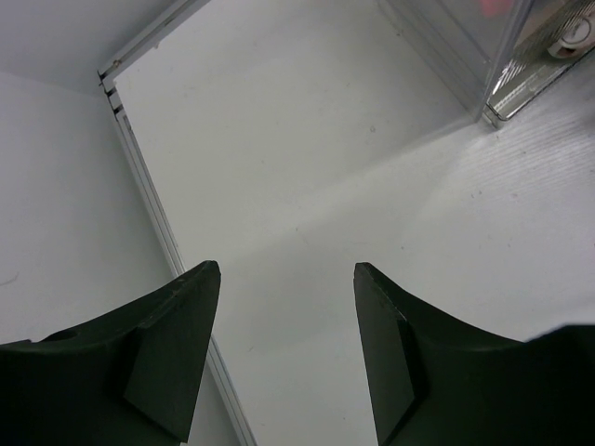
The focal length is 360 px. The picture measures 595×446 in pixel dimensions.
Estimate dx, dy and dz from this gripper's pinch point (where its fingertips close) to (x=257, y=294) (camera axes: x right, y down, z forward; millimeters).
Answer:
(-47, 68, 314)

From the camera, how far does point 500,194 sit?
1.146ft

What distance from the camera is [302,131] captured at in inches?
16.51

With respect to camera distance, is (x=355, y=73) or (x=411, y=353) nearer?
(x=411, y=353)

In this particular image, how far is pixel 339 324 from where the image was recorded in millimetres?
425

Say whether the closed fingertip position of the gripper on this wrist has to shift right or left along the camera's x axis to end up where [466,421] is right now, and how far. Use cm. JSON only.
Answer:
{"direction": "right", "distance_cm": 3.2}

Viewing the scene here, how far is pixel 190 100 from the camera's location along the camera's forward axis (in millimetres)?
472

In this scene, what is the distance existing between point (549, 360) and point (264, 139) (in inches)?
16.66

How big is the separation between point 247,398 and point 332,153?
339 millimetres

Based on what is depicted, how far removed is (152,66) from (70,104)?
19.3 centimetres

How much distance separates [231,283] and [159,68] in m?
0.306

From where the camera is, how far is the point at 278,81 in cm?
42.4

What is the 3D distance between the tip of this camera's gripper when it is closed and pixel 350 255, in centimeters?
27.0

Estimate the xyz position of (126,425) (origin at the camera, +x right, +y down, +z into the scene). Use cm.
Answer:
(-3.6, 4.1, 7.5)

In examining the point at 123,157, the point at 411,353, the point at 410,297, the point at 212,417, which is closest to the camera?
the point at 411,353

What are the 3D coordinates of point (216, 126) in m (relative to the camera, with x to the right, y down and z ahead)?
(-0.107, -0.129, 0.462)

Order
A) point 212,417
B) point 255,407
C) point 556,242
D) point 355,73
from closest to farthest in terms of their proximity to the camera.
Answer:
1. point 556,242
2. point 355,73
3. point 255,407
4. point 212,417

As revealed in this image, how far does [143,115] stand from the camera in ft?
1.652

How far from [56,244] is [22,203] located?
0.064 meters

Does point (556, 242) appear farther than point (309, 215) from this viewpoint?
No

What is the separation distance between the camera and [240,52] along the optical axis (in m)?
0.439

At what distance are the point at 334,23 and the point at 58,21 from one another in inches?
14.14

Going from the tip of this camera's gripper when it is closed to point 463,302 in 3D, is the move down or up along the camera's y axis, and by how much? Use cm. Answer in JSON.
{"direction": "down", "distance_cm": 6.0}

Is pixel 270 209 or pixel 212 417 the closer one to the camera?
pixel 270 209

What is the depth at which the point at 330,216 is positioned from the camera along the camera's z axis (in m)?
0.417

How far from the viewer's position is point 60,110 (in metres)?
0.560

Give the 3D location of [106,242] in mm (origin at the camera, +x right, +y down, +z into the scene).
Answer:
(-292, 21, 544)
